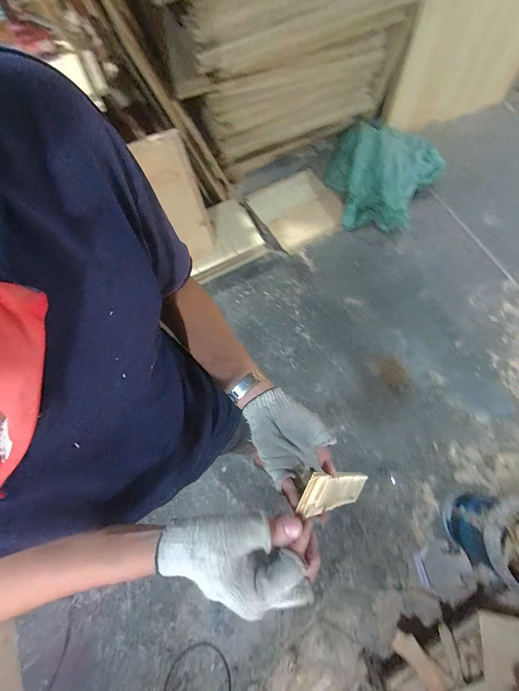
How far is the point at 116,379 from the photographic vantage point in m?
0.23

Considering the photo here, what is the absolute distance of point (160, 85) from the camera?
1114mm

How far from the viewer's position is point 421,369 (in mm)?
1295

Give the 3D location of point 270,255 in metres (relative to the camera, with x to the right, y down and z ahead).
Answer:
(0.065, -0.510, 1.541)

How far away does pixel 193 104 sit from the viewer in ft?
4.64

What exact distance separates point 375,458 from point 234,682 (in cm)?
96.4

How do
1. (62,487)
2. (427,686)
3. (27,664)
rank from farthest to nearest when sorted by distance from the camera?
(27,664), (427,686), (62,487)

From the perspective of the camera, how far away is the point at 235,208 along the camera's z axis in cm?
152.8

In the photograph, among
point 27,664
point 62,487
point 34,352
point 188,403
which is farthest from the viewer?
point 27,664

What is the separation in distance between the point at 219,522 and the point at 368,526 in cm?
118.0

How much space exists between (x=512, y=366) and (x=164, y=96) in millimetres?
1968

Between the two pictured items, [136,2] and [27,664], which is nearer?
[27,664]

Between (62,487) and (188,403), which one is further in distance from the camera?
(188,403)

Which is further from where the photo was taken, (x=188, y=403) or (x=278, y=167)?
(x=278, y=167)

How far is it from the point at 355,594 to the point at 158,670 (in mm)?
780

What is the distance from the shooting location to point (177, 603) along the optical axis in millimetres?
1086

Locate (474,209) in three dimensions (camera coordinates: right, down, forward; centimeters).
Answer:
(110.1, -70.1, 138.5)

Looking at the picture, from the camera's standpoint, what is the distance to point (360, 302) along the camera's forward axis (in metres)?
1.44

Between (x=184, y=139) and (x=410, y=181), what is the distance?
1106mm

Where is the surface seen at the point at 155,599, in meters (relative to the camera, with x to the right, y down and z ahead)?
(-0.400, 0.983, 1.087)

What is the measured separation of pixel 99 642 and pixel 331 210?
86.24 inches

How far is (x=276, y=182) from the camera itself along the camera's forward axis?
1.70 metres

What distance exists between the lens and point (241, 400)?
0.38m
